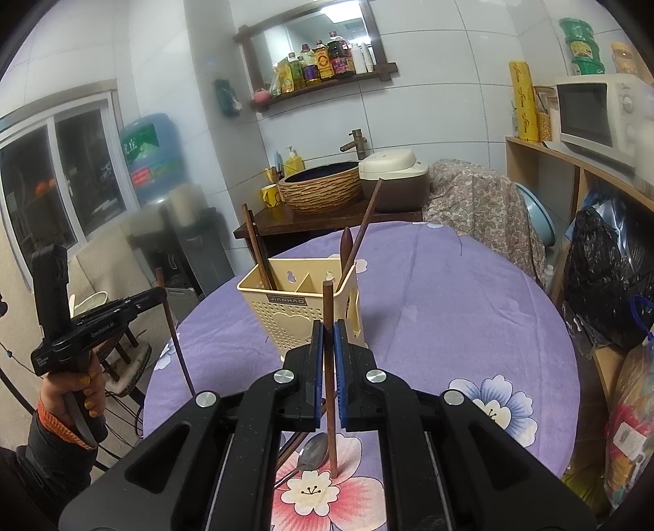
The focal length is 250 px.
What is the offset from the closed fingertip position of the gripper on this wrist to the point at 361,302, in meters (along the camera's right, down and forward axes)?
(0.060, 0.034, 0.328)

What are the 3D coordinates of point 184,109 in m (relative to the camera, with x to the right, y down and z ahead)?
(-0.649, -0.701, 0.844)

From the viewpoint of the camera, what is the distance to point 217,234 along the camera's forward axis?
1175 millimetres

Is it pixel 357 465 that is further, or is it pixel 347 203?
pixel 347 203

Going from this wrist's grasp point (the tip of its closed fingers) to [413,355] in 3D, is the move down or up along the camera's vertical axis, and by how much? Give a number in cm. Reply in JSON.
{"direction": "down", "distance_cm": 9.4}

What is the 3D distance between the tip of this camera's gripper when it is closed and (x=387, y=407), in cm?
7.0

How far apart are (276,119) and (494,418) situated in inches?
56.82

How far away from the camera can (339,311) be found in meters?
0.261

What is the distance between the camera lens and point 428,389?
0.275m

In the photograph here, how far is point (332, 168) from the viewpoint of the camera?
3.720 ft

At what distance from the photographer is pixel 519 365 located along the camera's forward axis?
247mm

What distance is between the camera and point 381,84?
3.096 feet

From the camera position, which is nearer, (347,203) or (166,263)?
(347,203)

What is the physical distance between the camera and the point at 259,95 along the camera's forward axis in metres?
1.029

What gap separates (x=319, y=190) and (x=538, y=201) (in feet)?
2.913

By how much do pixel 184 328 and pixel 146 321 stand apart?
819 millimetres

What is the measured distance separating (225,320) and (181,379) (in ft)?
0.546

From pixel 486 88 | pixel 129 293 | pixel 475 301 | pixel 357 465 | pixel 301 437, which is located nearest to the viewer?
pixel 357 465

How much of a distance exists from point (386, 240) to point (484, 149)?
856 millimetres

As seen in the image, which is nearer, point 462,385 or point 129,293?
point 462,385

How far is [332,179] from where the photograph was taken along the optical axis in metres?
0.868

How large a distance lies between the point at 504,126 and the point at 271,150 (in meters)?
1.236

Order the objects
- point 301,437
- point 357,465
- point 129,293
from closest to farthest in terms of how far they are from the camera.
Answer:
point 357,465
point 301,437
point 129,293

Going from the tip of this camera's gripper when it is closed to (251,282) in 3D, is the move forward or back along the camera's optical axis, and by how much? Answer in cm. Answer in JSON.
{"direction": "forward", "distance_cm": 19.7}

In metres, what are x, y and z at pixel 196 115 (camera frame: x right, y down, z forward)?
(-0.576, -0.651, 0.853)

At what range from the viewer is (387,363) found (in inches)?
12.99

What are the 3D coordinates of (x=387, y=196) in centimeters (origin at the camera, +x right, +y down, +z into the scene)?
(19.2, -21.6, 77.2)
